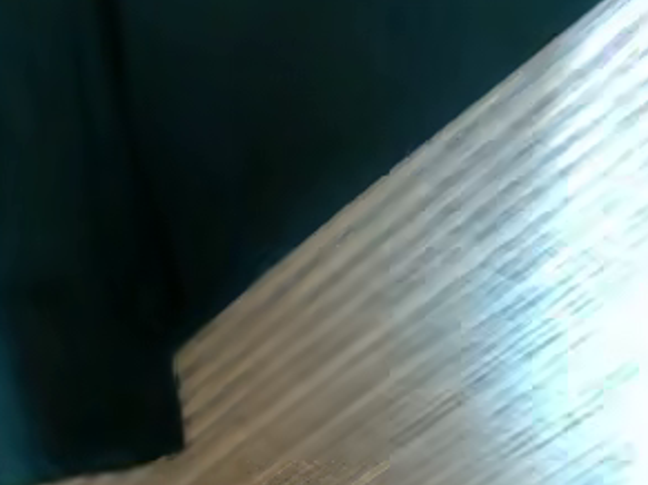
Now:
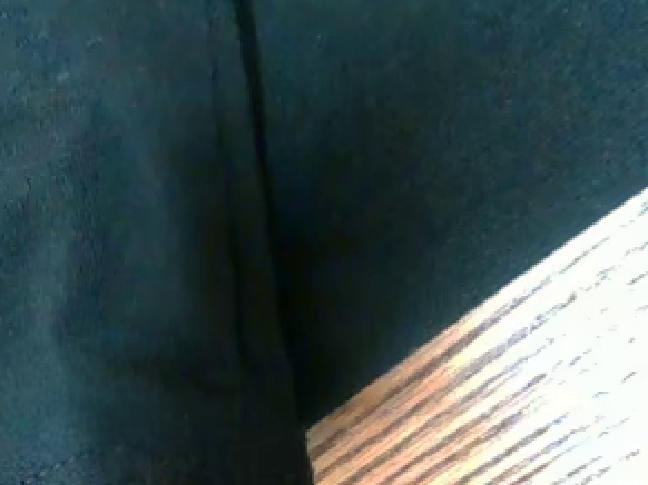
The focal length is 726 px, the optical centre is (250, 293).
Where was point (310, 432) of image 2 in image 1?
[179, 354]
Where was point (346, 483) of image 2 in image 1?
[214, 401]
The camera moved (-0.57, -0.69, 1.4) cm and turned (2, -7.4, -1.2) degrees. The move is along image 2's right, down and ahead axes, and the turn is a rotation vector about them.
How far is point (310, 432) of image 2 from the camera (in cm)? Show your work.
In image 1: (179, 354)
Lens distortion: small
With the camera's turn undone = (179, 354) rotated by (-2, 7.4, 1.2) degrees = (271, 379)
Shift in y = 379 - 432 = -53 px
Pixels from centre = 379 - 293 = 86 px
Depth = (focal length × move down - pixels from centre × move ahead) / shift = (726 × (-0.69) - 86 × 1.4) / (-53) = (-500.94 - 120.4) / (-53) = -621.34 / (-53) = 11.7 cm
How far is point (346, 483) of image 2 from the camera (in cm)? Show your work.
In image 1: (214, 401)
Lens distortion: small
With the camera's turn undone = (214, 401) rotated by (-2, 7.4, 1.2) degrees = (305, 427)
Shift in y = 427 - 483 = -56 px
Pixels from centre = 427 - 293 = 134 px
Depth = (focal length × move down - pixels from centre × move ahead) / shift = (726 × (-0.69) - 134 × 1.4) / (-56) = (-500.94 - 187.6) / (-56) = -688.54 / (-56) = 12.3 cm
